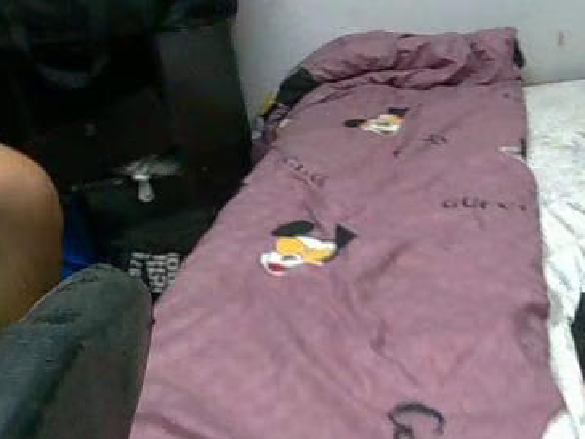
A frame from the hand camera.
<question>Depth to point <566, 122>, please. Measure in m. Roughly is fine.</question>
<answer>1.07 m</answer>
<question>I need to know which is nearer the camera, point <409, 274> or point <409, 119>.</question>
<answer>point <409, 274></answer>
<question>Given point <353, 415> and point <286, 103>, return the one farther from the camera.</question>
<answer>point <286, 103></answer>
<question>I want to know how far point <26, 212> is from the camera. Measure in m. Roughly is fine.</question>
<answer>0.87 m</answer>
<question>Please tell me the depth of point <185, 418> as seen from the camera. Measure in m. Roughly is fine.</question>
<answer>0.50 m</answer>
